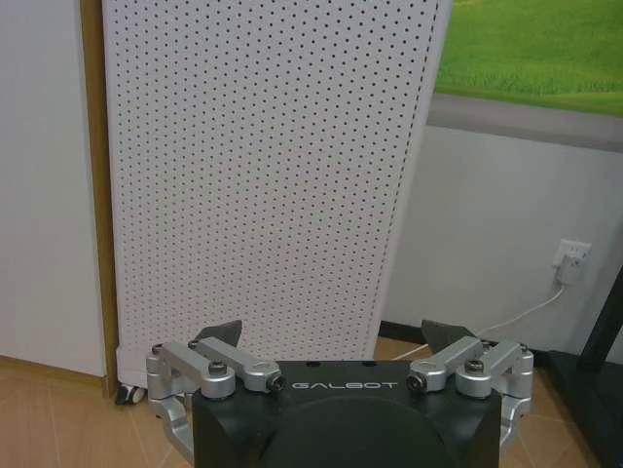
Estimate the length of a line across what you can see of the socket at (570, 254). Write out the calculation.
Actual size ≈ 8.5 cm
Opposite edges: (556, 252), (587, 257)
Size in pixels = sqrt((587 - 556)^2 + (257 - 252)^2) = 31 px
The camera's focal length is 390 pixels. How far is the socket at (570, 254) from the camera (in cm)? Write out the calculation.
Distance from the camera = focal length * actual size / size in pixels = 390 * 8.5 / 31 = 106.9 cm
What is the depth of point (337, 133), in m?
0.62
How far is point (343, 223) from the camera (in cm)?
66.9
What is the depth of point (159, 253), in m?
0.74
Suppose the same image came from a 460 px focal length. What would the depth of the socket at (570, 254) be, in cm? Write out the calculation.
Distance from the camera = focal length * actual size / size in pixels = 460 * 8.5 / 31 = 126.1 cm
